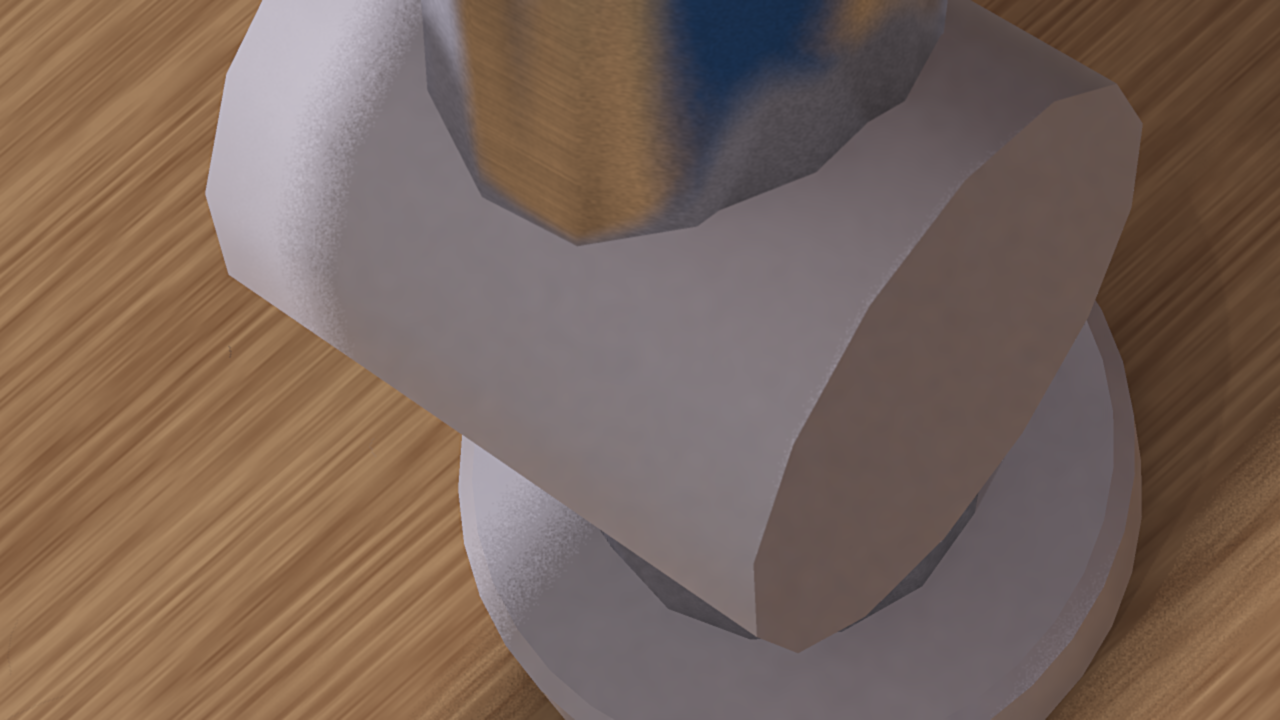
point [1065, 547] distance from lens:
630 millimeters
closer: point [1063, 311] or point [851, 40]:
point [851, 40]
distance from camera to point [922, 104]:
481 millimeters
depth reading for point [403, 664]:
686 millimeters
farthest of point [171, 609] and point [772, 619]:
point [171, 609]
point [1065, 547] ↔ point [171, 609] distance:
205 millimeters
